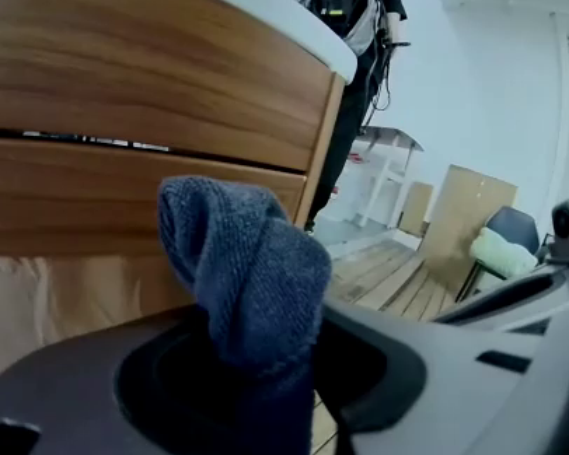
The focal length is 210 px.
The range from the camera to the cloth at x=247, y=275 is 63 millimetres.
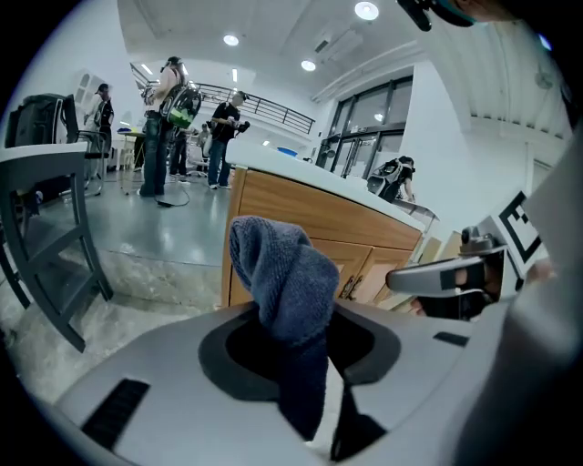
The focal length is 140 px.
The range from the camera to the blue cloth at x=286, y=291 is 70 millimetres.
